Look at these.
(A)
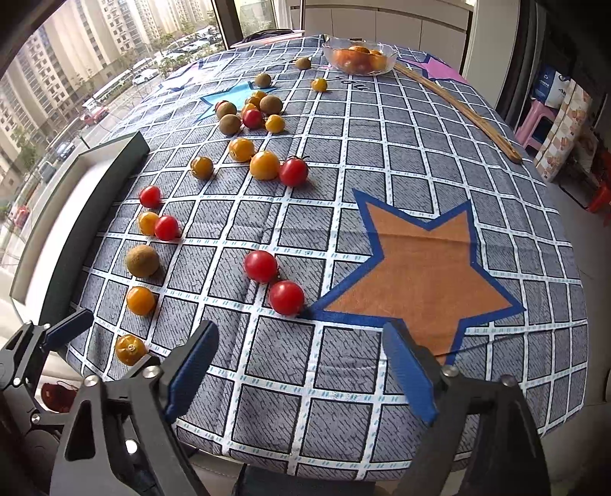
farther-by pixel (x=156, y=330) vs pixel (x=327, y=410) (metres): 0.033
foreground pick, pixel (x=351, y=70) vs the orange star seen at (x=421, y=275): orange star seen at (x=421, y=275)
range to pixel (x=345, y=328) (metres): 0.129
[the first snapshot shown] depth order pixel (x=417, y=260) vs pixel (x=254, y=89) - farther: pixel (x=254, y=89)
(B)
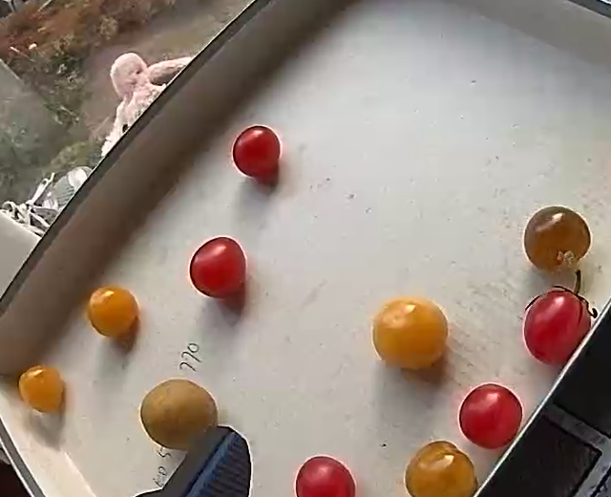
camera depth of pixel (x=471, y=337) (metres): 0.194
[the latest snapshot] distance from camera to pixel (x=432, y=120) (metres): 0.238
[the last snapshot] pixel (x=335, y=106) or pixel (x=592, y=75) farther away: pixel (x=335, y=106)
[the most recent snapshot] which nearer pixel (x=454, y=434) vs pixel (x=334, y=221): pixel (x=454, y=434)
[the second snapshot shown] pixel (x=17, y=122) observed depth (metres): 1.794
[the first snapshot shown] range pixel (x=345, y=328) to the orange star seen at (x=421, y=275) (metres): 0.060
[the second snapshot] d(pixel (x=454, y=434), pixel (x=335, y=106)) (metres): 0.152
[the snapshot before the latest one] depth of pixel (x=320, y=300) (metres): 0.139
